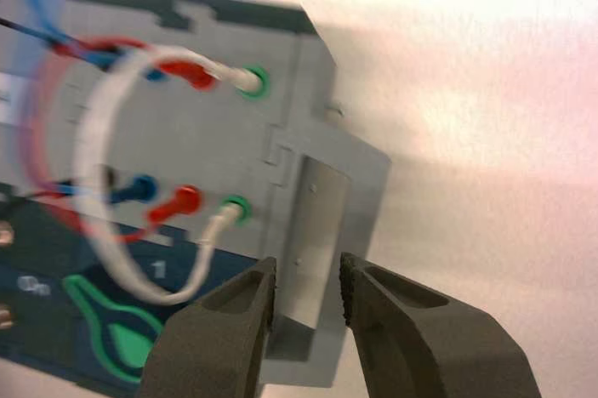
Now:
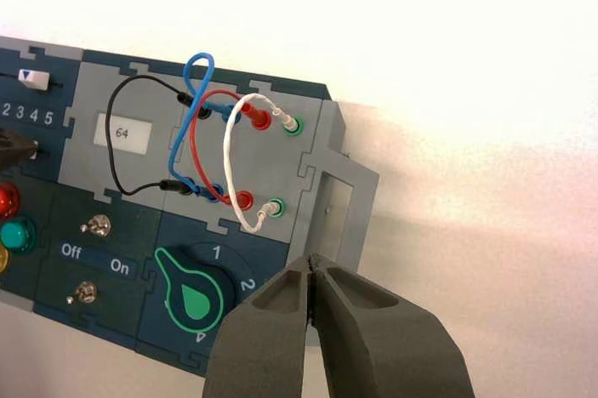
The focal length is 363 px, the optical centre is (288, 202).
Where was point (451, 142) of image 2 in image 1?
[487, 84]
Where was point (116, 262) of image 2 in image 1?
[28, 280]
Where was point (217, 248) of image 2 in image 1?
[159, 265]
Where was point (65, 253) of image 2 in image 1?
out of view
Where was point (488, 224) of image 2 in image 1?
[528, 199]
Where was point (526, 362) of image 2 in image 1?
[555, 359]
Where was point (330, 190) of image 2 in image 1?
[316, 168]
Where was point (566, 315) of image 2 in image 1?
out of view
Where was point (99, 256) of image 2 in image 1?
[5, 272]
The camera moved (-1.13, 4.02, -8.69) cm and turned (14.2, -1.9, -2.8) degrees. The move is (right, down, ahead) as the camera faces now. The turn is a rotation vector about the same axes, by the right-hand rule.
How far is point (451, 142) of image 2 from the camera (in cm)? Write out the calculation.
Same point in image 1: (487, 84)
Lens distortion: small
Corrected for the turn = (487, 84) rotated by (-14.2, 1.9, 2.8) degrees = (497, 186)
Parallax in x = 497 - 451 = 46 px
Pixels from centre = 497 - 288 = 209 px
Depth = (focal length × move right - pixels from centre × move ahead) / parallax = (363 × (-1.13) - 209 × (-8.69)) / 46 = (-410.19 - (-1816.21)) / 46 = 1406.02 / 46 = 30.6 cm
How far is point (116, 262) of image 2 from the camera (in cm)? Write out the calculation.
Same point in image 1: (28, 280)
Lens distortion: small
Corrected for the turn = (28, 280) rotated by (-14.2, 1.9, 2.8) degrees = (19, 364)
Parallax in y = 364 - 262 = 102 px
Pixels from centre = 364 - 202 = 162 px
Depth = (focal length × move down - pixels from centre × move ahead) / parallax = (363 × 4.02 - 162 × (-8.69)) / 102 = (1459.26 - (-1407.78)) / 102 = 2867.04 / 102 = 28.1 cm
